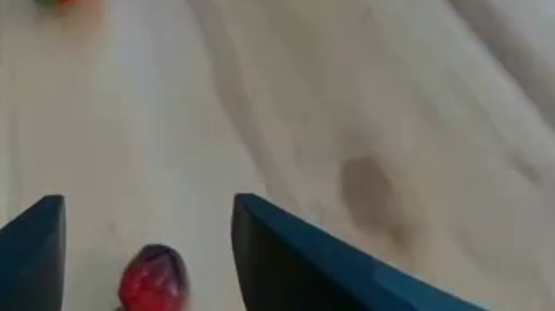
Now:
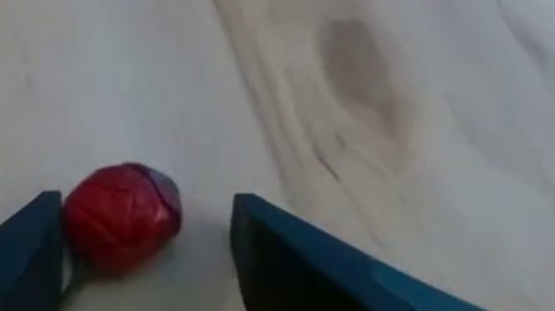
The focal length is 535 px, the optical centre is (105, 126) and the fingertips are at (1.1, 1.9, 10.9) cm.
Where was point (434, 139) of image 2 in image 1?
[439, 255]
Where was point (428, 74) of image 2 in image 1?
[433, 200]
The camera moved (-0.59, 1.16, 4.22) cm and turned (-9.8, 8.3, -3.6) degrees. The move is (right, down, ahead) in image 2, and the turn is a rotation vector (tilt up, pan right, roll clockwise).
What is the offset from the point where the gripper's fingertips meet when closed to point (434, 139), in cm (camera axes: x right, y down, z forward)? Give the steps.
Same point in image 1: (439, 255)
Lens distortion: small
Without the rotation = (439, 255) rotated by (9.8, -8.3, 3.6) degrees = (327, 172)
Disparity in x = 327 - 434 = -107 px
Pixels from centre = 327 - 105 = 222 px
Depth = (focal length × move right - pixels from centre × move ahead) / disparity = (535 × (-0.59) - 222 × 4.22) / (-107) = (-315.65 - 936.84) / (-107) = -1252.49 / (-107) = 11.7 cm
Right of the camera = (x - centre x) × depth / focal length = (434 - 105) × 11.7 / 535 = 7.2 cm
Down from the camera = (y - centre y) × depth / focal length = (139 - 126) × 11.7 / 535 = 0.3 cm
From the fingertips = (right, down, depth) - fingertips = (7.2, 0.3, 11.7) - (1.1, 1.9, 10.9) = (6.1, -1.6, 0.8) cm
Between the fingers? no
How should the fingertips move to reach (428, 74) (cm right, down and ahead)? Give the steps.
Same point in image 1: (433, 200)
Lens distortion: small
Without the rotation = (433, 200) rotated by (9.8, -8.3, 3.6) degrees = (329, 122)
Disparity in x = 329 - 428 = -99 px
Pixels from centre = 329 - 105 = 224 px
Depth = (focal length × move right - pixels from centre × move ahead) / disparity = (535 × (-0.59) - 224 × 4.22) / (-99) = (-315.65 - 945.28) / (-99) = -1260.93 / (-99) = 12.7 cm
Right of the camera = (x - centre x) × depth / focal length = (428 - 105) × 12.7 / 535 = 7.7 cm
Down from the camera = (y - centre y) × depth / focal length = (74 - 126) × 12.7 / 535 = -1.2 cm
From the fingertips = (right, down, depth) - fingertips = (7.7, -1.2, 12.7) - (1.1, 1.9, 10.9) = (6.6, -3.1, 1.8) cm
Between the fingers? no
